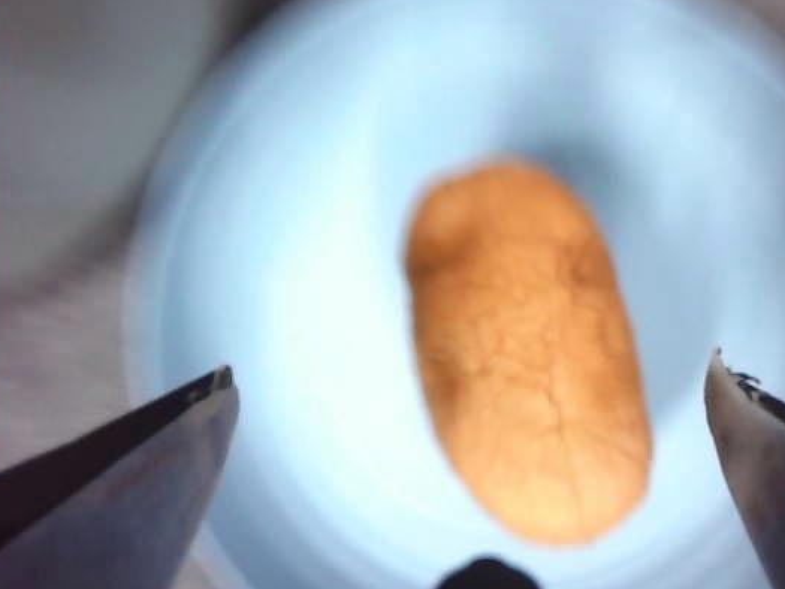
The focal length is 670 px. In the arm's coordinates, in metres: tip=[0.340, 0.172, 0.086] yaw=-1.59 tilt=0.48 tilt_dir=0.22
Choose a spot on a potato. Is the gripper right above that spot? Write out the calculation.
Potato: pixel (527, 341)
Where the gripper would land: (485, 377)
Gap right in the picture ≈ 0.009 m
Gap up in the picture ≈ 0.008 m
Picture right, in the arm's axes = (cos(yaw), sin(yaw)) = (cos(-1.59), sin(-1.59)) = (-0.019, -1.000)
Picture up, in the arm's axes = (-sin(yaw), cos(yaw)) = (1.000, -0.019)
Move = gap right × picture right + gap up × picture up = 0.009 × (-0.019, -1.000) + 0.008 × (1.000, -0.019) = (0.008, -0.009) m
Target = tip + move = (0.340, 0.172) + (0.008, -0.009) = (0.348, 0.163) m
Distance to move = √(0.008² + (-0.009)²) = 0.012 m
Lined up (within 0.02 m)? 0.012 < 0.02, so yes
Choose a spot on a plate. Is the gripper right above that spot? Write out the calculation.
Plate: pixel (287, 241)
Where the gripper would land: (485, 377)
Gap right in the picture ≈ -0.068 m
Gap up in the picture ≈ 0.037 m
Picture right, in the arm's axes = (cos(yaw), sin(yaw)) = (cos(-1.59), sin(-1.59)) = (-0.019, -1.000)
Picture up, in the arm's axes = (-sin(yaw), cos(yaw)) = (1.000, -0.019)
Move = gap right × picture right + gap up × picture up = -0.068 × (-0.019, -1.000) + 0.037 × (1.000, -0.019) = (0.038, 0.067) m
Target = tip + move = (0.340, 0.172) + (0.038, 0.067) = (0.378, 0.239) m
Distance to move = √(0.038² + 0.067²) = 0.077 m
Lined up (within 0.02 m)? 0.077 ≥ 0.02, so no
